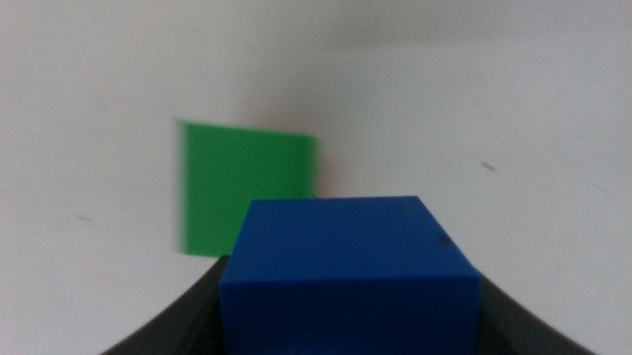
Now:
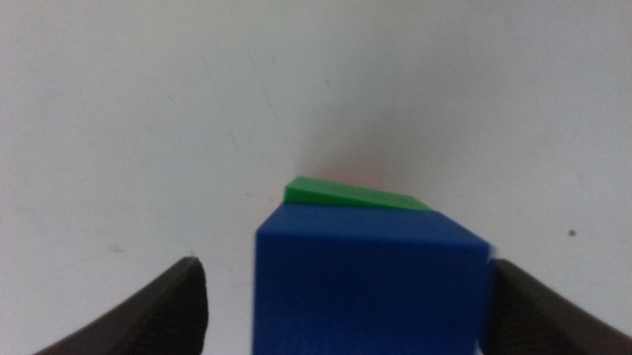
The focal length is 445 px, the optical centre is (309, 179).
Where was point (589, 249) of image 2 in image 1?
[507, 181]
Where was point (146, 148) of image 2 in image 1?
[100, 125]
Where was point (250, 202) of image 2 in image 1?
hidden
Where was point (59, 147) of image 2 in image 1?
[25, 131]
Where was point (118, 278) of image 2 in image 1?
[88, 243]
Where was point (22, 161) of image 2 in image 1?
out of view
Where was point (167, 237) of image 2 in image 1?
[127, 203]
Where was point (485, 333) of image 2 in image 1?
on the gripper
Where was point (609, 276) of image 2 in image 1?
[529, 204]
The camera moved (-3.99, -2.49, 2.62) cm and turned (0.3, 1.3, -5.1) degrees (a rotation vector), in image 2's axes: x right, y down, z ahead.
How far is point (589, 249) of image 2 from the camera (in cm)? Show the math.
In image 1: (507, 181)
Lens distortion: small
Corrected for the turn = (507, 181) rotated by (-0.3, -1.3, 5.1) degrees = (494, 200)
Parallax in x = 494 - 589 = -95 px
Pixels from centre = 494 - 309 = 185 px
Depth = (focal length * move right - pixels from centre * move ahead) / parallax = (445 * (-3.99) - 185 * 2.62) / (-95) = (-1775.55 - 484.7) / (-95) = -2260.25 / (-95) = 23.8 cm
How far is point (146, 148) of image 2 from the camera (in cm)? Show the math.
In image 1: (100, 125)
Lens distortion: small
Corrected for the turn = (100, 125) rotated by (-0.3, -1.3, 5.1) degrees = (93, 108)
Parallax in x = 93 - 146 = -53 px
Pixels from centre = 93 - 309 = -216 px
Depth = (focal length * move right - pixels from centre * move ahead) / parallax = (445 * (-3.99) - (-216) * 2.62) / (-53) = (-1775.55 - (-565.92)) / (-53) = -1209.63 / (-53) = 22.8 cm
